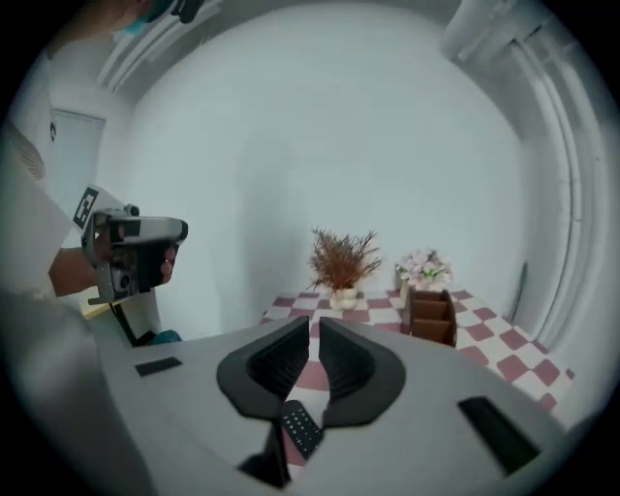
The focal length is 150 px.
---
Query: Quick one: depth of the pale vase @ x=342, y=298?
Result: 462 millimeters.
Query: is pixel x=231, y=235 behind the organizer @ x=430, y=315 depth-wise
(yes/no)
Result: Yes.
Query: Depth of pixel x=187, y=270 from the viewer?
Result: 688 millimeters.
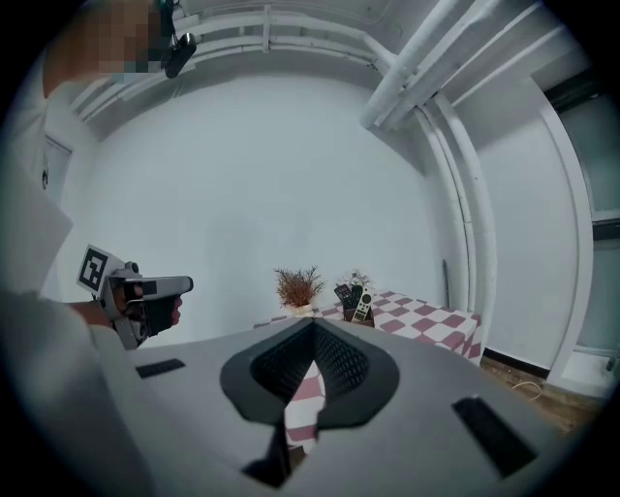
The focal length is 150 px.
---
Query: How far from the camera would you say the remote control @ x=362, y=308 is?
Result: 492 millimeters.
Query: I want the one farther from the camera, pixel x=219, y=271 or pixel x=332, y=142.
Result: Pixel x=332, y=142.
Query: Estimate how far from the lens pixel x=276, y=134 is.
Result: 808 millimeters.
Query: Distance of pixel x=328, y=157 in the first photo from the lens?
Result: 491 millimeters.
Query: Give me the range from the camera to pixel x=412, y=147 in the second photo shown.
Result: 1069 millimeters.
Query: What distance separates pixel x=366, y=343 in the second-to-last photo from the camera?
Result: 66 millimeters.
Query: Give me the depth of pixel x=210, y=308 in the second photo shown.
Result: 679 millimeters.
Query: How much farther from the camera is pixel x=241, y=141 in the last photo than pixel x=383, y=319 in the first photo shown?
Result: 357 millimeters.
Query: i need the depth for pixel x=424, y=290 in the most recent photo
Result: 1000 millimeters.
